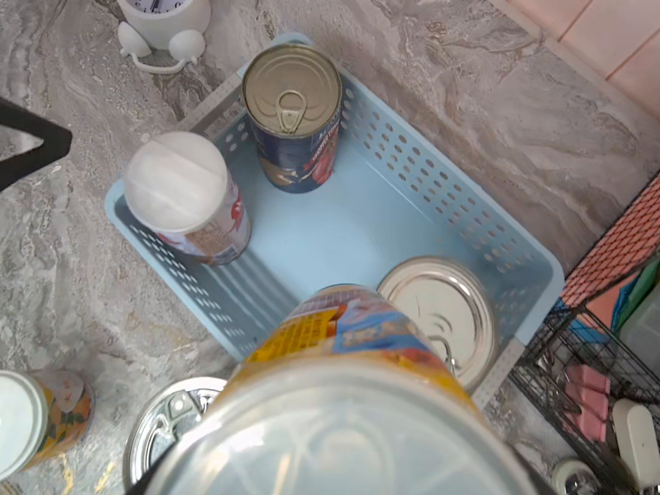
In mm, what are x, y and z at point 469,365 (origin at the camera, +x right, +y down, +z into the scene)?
(90, 70, 258)

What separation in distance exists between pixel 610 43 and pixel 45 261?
0.612m

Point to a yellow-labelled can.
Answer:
(338, 333)

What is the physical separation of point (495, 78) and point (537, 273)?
0.231 m

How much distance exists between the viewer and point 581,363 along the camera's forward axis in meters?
0.363

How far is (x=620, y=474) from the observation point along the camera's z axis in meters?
0.325

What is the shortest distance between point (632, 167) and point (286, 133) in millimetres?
376

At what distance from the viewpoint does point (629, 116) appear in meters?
0.428

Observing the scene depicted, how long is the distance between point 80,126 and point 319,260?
273 mm

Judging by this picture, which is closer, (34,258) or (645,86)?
(34,258)

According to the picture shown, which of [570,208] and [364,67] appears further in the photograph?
[364,67]

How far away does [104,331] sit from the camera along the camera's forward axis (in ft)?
1.204

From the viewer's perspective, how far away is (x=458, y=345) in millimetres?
261

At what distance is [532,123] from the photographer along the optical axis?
425 mm

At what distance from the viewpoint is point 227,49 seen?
0.438m

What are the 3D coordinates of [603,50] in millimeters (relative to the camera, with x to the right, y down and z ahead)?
(308, -207, 433)

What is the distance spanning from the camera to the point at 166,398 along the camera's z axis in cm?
25.3

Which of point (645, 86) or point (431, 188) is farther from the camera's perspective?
point (645, 86)
